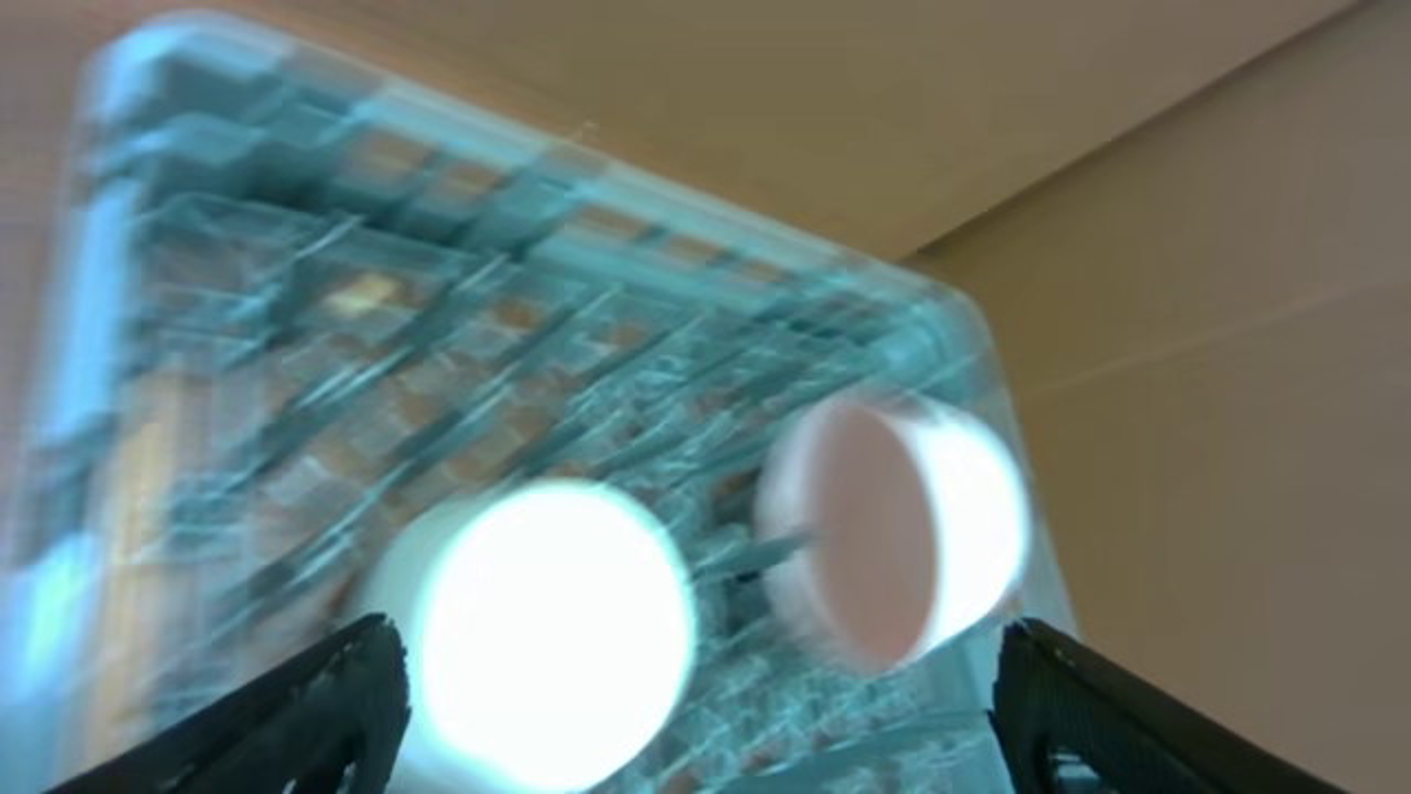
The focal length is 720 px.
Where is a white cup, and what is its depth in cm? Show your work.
Pixel: (894, 477)
Opposite edges: (894, 400), (894, 669)
Size in the image = 669 − 400 = 269 px
True size ≈ 9.8 cm
Depth = focal length × true size / size in the image = 720 × 9.8 / 269 = 26.2 cm
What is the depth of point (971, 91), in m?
0.51
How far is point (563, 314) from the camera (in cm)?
36.6
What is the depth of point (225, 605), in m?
0.24
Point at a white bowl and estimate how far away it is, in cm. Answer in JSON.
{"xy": [525, 585], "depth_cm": 23.0}
